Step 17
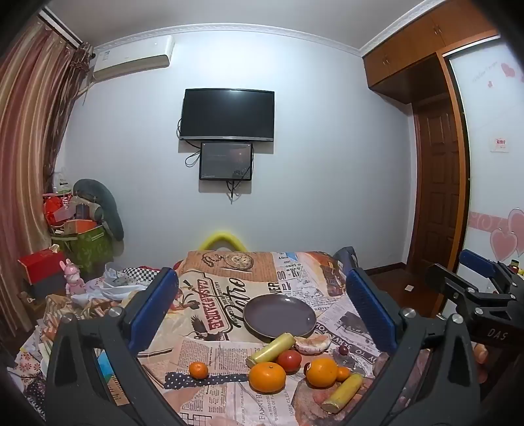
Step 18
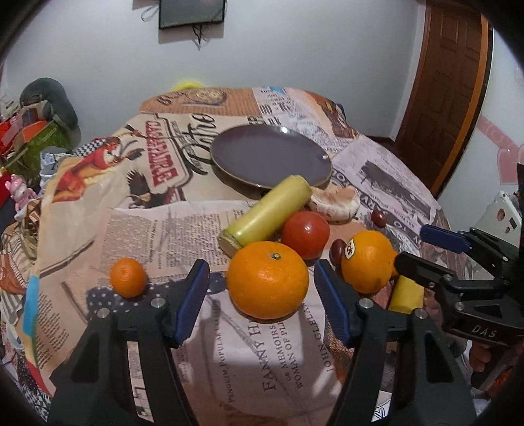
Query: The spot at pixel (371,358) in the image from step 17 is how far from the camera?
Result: approximately 0.32 m
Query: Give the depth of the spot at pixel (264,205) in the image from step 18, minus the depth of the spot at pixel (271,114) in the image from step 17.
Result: -1.25 m
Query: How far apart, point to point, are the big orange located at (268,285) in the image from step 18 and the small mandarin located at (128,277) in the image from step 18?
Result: approximately 0.12 m
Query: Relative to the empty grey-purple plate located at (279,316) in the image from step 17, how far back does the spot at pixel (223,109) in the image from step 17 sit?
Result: approximately 0.89 m
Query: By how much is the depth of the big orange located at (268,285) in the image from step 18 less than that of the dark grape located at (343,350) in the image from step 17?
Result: 0.22 m
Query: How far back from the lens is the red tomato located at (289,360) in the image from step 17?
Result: approximately 0.31 m
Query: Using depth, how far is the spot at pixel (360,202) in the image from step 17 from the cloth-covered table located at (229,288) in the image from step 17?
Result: approximately 1.58 m
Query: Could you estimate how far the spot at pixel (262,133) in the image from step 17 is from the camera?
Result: approximately 1.46 m
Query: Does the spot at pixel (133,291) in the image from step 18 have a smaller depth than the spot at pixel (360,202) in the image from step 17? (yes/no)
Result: yes
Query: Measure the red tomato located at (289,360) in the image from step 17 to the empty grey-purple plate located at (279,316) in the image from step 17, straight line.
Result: approximately 0.19 m
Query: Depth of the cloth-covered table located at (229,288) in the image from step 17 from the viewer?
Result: approximately 0.65 m
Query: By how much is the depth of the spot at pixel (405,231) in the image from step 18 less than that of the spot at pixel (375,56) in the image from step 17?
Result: 1.10 m
